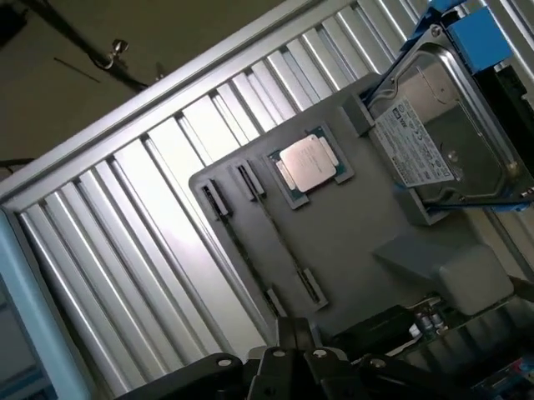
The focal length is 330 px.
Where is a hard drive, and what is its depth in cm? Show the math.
Position in the image: (442, 141)
Edge pixels: (400, 60), (484, 204)
Size in pixels = √((484 − 400)² + (204 − 60)²) = 167 px
Actual size ≈ 10.1 cm
Depth = focal length × actual size ÷ size in pixels = 330 × 10.1 ÷ 167 = 20.0 cm
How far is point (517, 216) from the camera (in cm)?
30.7
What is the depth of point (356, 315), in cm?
30.0
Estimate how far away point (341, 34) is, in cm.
31.5
